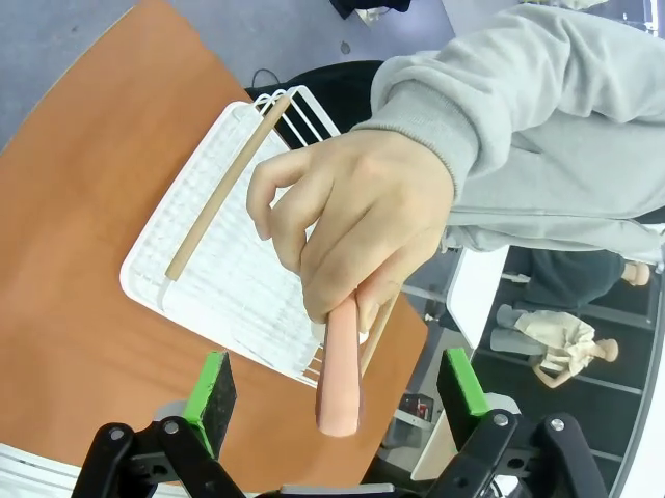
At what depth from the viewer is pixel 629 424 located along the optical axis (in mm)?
3019

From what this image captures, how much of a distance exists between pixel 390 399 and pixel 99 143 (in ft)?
3.318

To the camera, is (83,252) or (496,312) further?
(496,312)

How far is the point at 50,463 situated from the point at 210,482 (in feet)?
1.917

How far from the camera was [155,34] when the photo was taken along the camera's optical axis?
382 millimetres

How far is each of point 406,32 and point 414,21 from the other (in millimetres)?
178

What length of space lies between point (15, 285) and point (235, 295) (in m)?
0.325

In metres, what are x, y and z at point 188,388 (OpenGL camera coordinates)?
(-0.216, -0.202, -0.516)

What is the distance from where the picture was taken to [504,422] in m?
0.093

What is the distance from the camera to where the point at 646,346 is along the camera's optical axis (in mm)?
3325

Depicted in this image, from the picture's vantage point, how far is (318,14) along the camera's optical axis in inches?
65.05

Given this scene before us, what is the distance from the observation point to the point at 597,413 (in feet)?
11.031

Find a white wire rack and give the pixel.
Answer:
[223,276]

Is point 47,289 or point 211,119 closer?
point 47,289

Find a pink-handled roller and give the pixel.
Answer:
(341, 362)

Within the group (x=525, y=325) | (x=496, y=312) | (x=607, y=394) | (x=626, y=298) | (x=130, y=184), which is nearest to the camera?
(x=130, y=184)

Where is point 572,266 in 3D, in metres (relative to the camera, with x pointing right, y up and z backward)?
(1.448, -0.068, -1.951)

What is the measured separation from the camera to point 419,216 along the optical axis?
0.195 m

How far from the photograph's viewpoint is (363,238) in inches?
7.49
